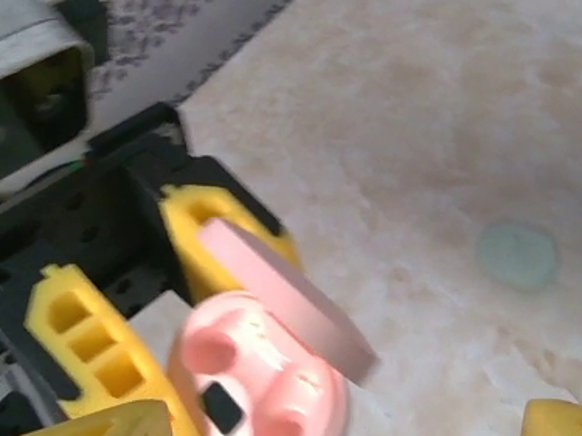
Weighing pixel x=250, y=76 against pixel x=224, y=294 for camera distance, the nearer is pixel x=224, y=294.
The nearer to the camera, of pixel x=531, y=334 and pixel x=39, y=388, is pixel x=39, y=388.
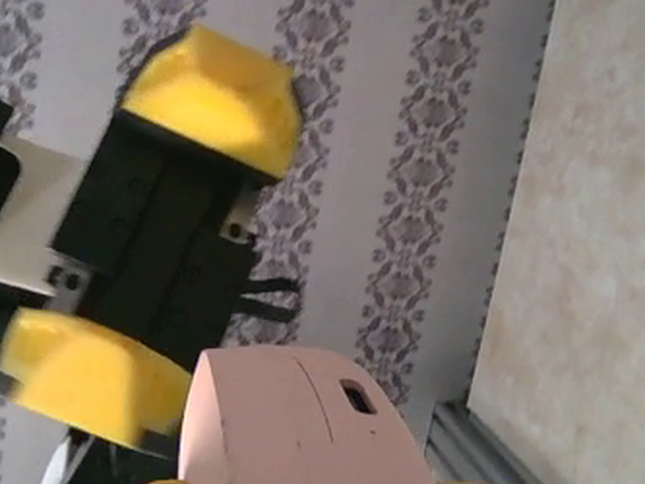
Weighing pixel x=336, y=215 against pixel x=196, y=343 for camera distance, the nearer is pixel x=196, y=343.
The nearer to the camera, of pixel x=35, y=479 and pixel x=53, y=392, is pixel x=53, y=392.
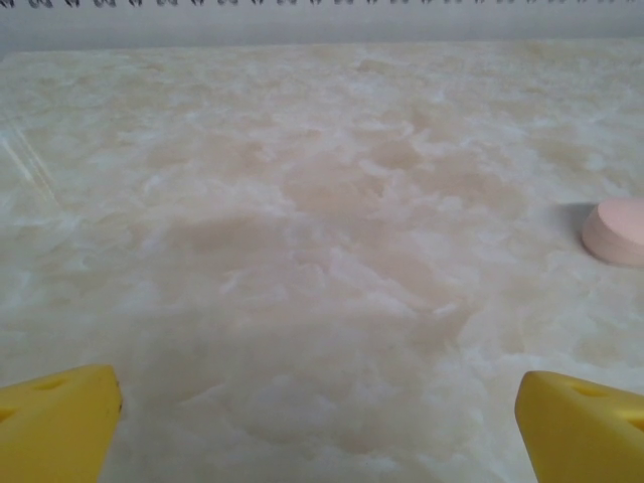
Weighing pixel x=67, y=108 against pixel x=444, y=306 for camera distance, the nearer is pixel x=444, y=306.
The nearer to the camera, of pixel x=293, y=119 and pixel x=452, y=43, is pixel x=293, y=119.
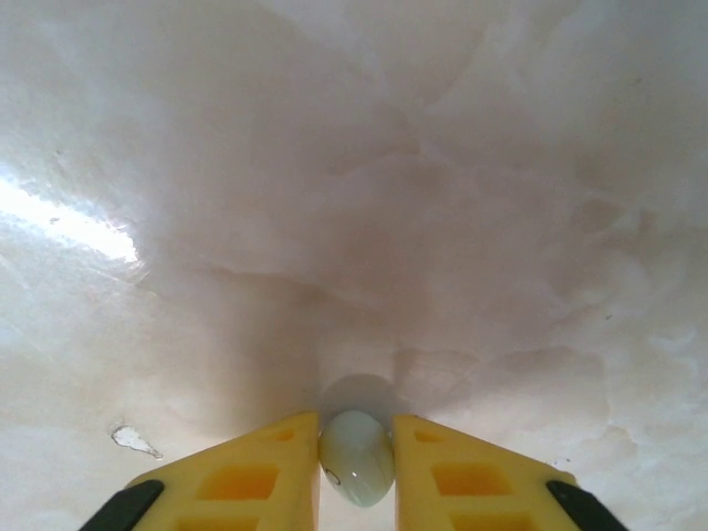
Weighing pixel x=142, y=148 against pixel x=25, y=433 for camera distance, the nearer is pixel x=142, y=148.
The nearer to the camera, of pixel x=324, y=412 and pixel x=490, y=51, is pixel x=490, y=51.
